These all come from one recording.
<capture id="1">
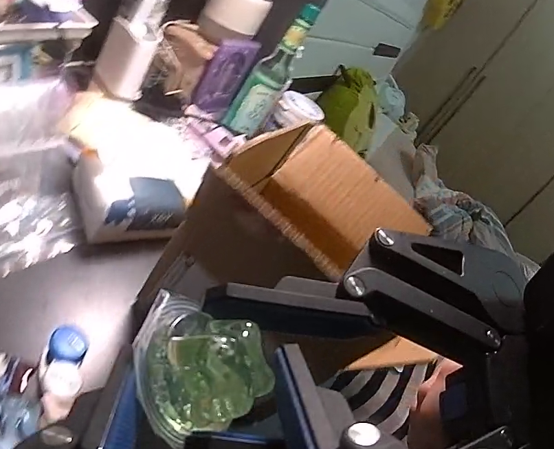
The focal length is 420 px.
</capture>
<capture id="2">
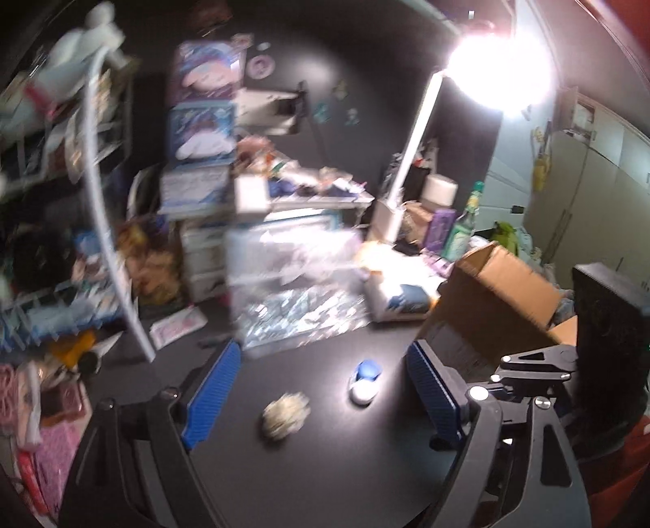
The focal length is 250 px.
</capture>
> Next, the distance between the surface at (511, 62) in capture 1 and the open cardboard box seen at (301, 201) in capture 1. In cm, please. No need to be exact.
As the crow flies, the surface at (511, 62) in capture 1 to the open cardboard box seen at (301, 201) in capture 1 is 258 cm.
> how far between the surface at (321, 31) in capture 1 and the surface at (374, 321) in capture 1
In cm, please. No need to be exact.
As the crow flies, the surface at (321, 31) in capture 1 to the surface at (374, 321) in capture 1 is 94 cm.
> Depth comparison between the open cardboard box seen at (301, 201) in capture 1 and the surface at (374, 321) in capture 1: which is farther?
Of the two, the open cardboard box seen at (301, 201) in capture 1 and the surface at (374, 321) in capture 1, the farther is the open cardboard box seen at (301, 201) in capture 1.
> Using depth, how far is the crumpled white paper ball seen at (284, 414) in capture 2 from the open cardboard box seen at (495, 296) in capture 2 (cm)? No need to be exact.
The straight-line distance between the crumpled white paper ball seen at (284, 414) in capture 2 and the open cardboard box seen at (495, 296) in capture 2 is 24 cm.
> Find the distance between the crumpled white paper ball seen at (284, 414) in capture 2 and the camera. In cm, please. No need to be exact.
The camera is separated from the crumpled white paper ball seen at (284, 414) in capture 2 by 22 cm.
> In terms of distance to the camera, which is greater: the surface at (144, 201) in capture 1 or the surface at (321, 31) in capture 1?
For the surface at (144, 201) in capture 1 versus the surface at (321, 31) in capture 1, the deeper object is the surface at (321, 31) in capture 1.
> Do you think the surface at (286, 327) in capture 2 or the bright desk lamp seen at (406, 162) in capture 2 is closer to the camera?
Comparing the surface at (286, 327) in capture 2 with the bright desk lamp seen at (406, 162) in capture 2, the nearer to the camera is the surface at (286, 327) in capture 2.
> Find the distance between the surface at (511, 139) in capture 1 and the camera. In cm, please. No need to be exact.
Relative to the camera, the surface at (511, 139) in capture 1 sits at a depth of 240 cm.
